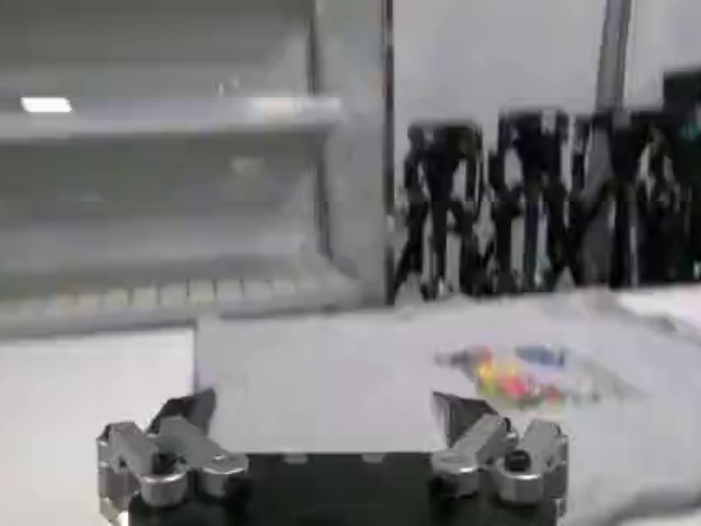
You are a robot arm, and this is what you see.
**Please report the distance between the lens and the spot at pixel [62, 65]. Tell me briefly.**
It's about 4.1 ft away.

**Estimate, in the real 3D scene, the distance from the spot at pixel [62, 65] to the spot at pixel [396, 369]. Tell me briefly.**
Roughly 3.8 ft in a straight line.

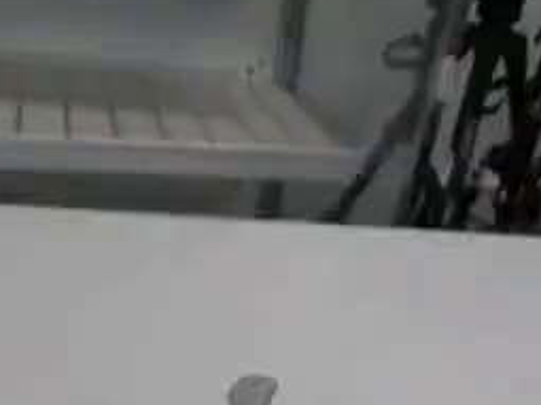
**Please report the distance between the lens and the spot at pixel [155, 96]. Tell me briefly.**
It's about 3.4 ft away.

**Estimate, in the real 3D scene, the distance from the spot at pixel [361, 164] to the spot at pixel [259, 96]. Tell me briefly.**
Roughly 0.9 ft in a straight line.

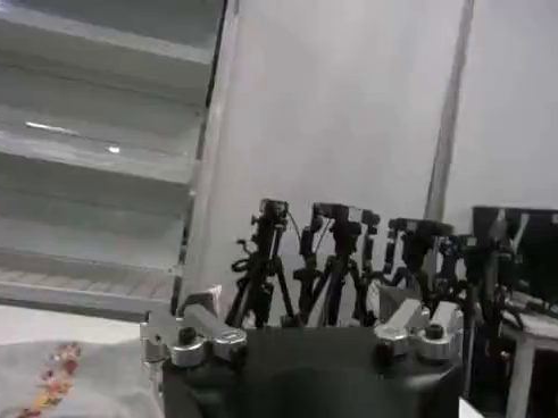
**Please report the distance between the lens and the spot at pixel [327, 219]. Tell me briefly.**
It's about 4.1 ft away.

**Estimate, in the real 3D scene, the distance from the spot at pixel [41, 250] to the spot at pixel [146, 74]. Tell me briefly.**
Roughly 2.3 ft in a straight line.

